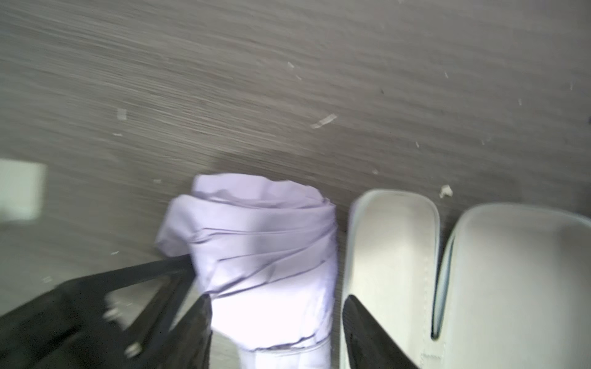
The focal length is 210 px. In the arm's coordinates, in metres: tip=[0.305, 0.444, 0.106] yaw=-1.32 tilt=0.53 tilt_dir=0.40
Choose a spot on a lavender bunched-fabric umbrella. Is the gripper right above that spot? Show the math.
Lavender bunched-fabric umbrella: pixel (255, 228)
Spot straight below the gripper: (291, 272)
Offset right in the image ≈ -0.024 m
Offset up in the image ≈ 0.026 m
Image right, in the arm's axes = (cos(yaw), sin(yaw)) = (cos(-1.32), sin(-1.32)) = (0.248, -0.969)
Image up, in the arm's axes = (-sin(yaw), cos(yaw)) = (0.969, 0.248)
Move = offset right × image right + offset up × image up = -0.024 × (0.248, -0.969) + 0.026 × (0.969, 0.248) = (0.019, 0.030) m
New position = tip + move = (0.305, 0.444) + (0.019, 0.030) = (0.324, 0.474) m
Distance to move = √(0.019² + 0.030²) = 0.036 m
Lined up (within 0.02 m)? 0.036 ≥ 0.02, so no
